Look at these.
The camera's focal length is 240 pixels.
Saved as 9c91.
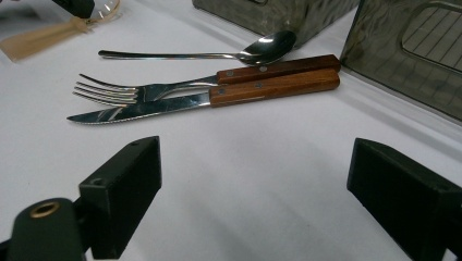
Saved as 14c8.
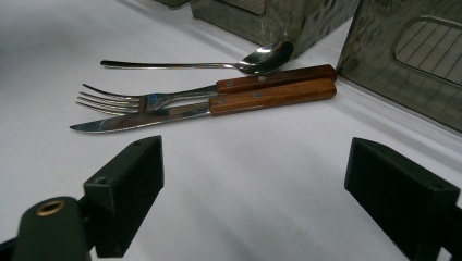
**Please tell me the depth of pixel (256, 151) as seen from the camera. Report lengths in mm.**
157mm

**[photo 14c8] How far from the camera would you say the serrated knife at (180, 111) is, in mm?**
179mm

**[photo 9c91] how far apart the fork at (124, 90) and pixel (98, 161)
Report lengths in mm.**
65mm

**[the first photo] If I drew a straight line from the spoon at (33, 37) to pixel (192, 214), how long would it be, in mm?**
245mm

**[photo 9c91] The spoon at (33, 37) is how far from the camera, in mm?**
232mm

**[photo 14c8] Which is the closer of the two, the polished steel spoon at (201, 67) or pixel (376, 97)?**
Pixel (376, 97)

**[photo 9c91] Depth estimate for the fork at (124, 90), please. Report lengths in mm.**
191mm

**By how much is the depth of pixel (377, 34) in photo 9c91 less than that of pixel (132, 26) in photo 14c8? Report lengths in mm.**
123mm

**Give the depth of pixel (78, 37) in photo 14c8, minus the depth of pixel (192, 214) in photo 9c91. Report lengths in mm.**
144mm

